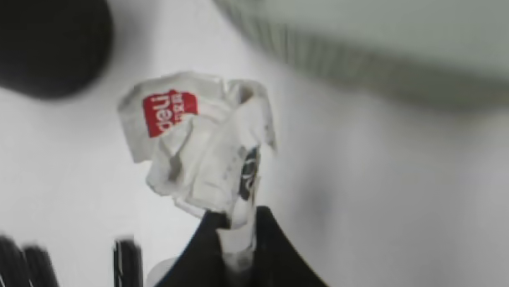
how far the basket at pixel [375, 28] from gripper fingers
Options: 10 centimeters | 31 centimeters | 15 centimeters | 21 centimeters
Answer: 15 centimeters
